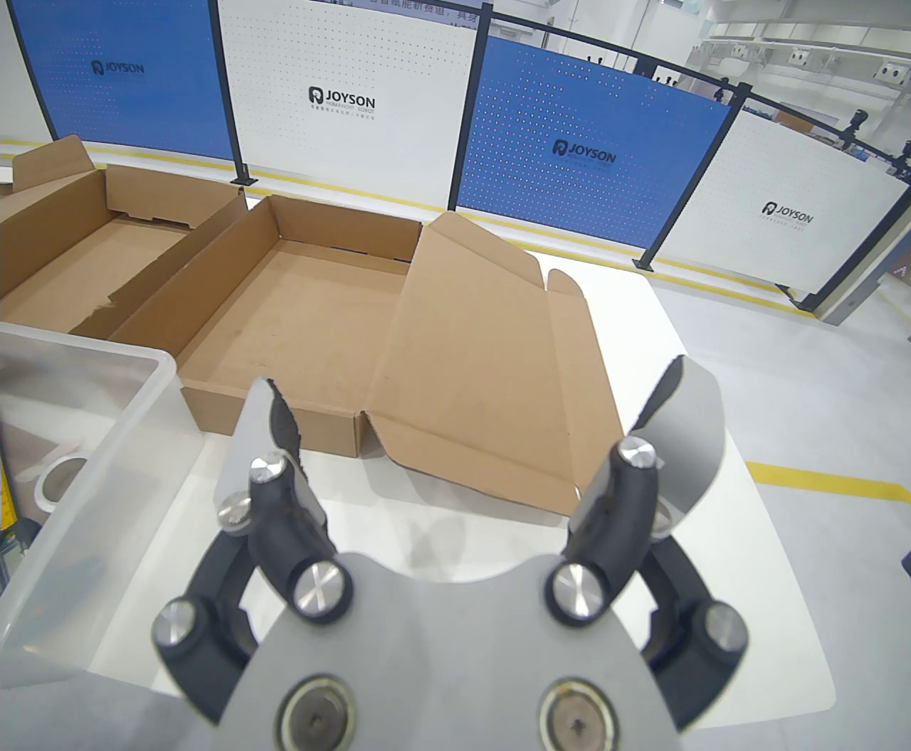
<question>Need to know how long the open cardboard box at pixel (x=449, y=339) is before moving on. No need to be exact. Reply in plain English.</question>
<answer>The actual length of the open cardboard box at pixel (x=449, y=339) is close to 48 centimetres.</answer>
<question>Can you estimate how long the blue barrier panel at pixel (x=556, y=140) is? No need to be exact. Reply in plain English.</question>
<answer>The estimated length of the blue barrier panel at pixel (x=556, y=140) is 138 centimetres.</answer>
